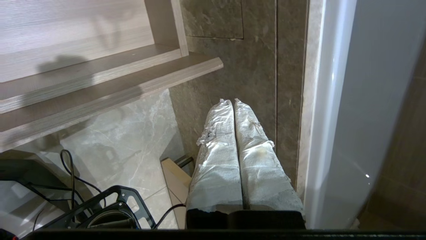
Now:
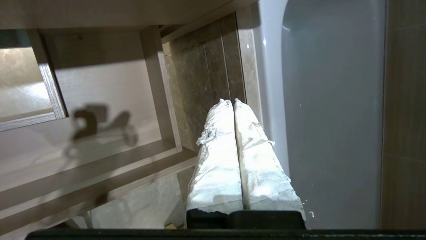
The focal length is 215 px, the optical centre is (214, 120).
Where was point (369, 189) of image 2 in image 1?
[391, 117]
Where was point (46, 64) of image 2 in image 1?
out of view
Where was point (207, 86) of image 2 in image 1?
out of view
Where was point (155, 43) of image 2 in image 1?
out of view
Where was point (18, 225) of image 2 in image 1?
out of view
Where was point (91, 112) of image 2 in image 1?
out of view
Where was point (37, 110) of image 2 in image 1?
out of view
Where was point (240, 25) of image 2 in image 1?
out of view
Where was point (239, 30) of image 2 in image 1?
out of view
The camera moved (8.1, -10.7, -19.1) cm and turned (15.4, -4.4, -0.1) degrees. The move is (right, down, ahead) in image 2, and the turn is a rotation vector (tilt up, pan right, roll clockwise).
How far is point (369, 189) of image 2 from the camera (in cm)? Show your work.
Same point in image 1: (391, 117)
Lens distortion: small
Without the rotation = (391, 117) rotated by (-15.4, 4.4, 0.1) degrees = (428, 178)
Shift in x = 428 - 369 = 59 px
Pixels from centre = 428 - 214 = 214 px
Depth = (focal length · move right - pixels from centre · move ahead) / shift = (215 · 8.1 - 214 · (-19.1)) / 59 = (1741.5 - (-4087.4)) / 59 = 5828.9 / 59 = 98.8 cm
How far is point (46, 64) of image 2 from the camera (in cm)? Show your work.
Same point in image 1: out of view, so can't triangulate
Depth by eye ≈ 47.3 cm
